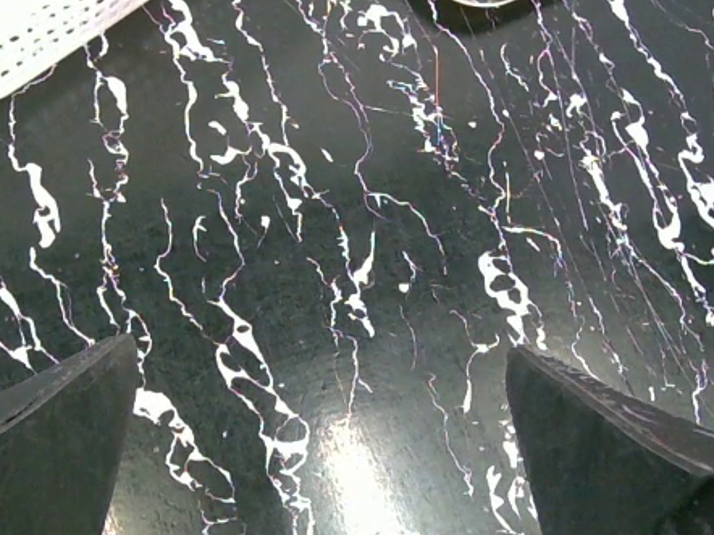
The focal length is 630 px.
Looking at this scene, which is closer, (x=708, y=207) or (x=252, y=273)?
(x=252, y=273)

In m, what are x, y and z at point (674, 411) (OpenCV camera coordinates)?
(0.191, 0.087, 0.383)

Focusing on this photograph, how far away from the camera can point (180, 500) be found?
314 mm

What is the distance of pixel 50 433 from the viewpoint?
0.098 meters

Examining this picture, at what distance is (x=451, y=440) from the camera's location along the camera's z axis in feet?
1.153

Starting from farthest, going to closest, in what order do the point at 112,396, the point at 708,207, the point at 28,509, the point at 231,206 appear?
the point at 708,207 > the point at 231,206 > the point at 112,396 > the point at 28,509

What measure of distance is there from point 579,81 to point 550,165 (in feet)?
0.247

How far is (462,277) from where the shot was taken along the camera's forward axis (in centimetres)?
38.4

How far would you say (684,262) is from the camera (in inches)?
16.47

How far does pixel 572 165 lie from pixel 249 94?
8.57 inches

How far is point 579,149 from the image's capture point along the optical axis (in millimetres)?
431

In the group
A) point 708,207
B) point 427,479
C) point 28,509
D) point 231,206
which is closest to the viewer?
point 28,509

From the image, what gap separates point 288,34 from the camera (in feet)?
1.361

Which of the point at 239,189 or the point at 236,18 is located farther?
the point at 236,18

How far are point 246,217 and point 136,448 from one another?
5.55 inches

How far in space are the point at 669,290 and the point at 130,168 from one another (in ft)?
1.129

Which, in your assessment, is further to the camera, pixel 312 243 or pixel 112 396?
pixel 312 243

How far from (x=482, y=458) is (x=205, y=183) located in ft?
0.733

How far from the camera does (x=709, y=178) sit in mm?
444

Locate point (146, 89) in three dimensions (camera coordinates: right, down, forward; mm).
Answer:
(-130, -109, 382)

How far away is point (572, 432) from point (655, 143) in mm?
391

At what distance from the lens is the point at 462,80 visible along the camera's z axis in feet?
1.414

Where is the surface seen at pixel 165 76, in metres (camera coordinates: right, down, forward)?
(-0.119, -0.119, 0.388)
